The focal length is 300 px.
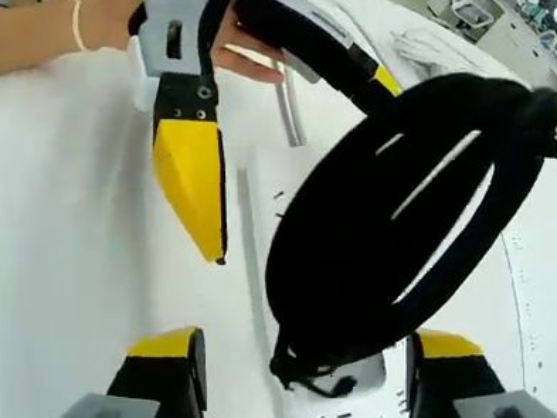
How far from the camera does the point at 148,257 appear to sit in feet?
0.587

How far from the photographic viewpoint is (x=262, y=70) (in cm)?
20.0

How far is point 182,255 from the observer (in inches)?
7.33

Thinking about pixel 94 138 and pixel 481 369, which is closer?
pixel 481 369

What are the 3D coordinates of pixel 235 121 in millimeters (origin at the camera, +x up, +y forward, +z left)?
(73, 241, 36)

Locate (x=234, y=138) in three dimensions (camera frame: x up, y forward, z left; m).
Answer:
(0.057, 0.234, 0.036)

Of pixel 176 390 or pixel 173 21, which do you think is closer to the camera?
pixel 176 390

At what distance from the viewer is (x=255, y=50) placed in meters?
0.189

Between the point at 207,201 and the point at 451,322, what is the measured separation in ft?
0.757

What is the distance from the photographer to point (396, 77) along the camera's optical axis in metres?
0.338

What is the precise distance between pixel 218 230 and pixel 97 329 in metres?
0.125

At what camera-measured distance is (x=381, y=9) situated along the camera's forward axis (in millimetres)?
438

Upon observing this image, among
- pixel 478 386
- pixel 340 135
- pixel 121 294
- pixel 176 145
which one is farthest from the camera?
pixel 340 135

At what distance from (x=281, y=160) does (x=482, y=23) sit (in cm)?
304.7

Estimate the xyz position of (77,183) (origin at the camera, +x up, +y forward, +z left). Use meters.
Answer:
(0.017, 0.180, 0.146)

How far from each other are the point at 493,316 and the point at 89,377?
34.5 centimetres

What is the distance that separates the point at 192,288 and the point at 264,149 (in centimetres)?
10.6

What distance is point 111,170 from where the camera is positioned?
193mm

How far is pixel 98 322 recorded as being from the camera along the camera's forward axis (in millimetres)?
152

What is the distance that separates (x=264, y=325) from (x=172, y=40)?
0.168 m

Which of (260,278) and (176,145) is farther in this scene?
(260,278)

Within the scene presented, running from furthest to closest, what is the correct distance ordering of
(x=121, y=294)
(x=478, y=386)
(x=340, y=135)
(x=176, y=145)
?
(x=340, y=135)
(x=121, y=294)
(x=176, y=145)
(x=478, y=386)

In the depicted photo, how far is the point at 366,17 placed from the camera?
396 mm
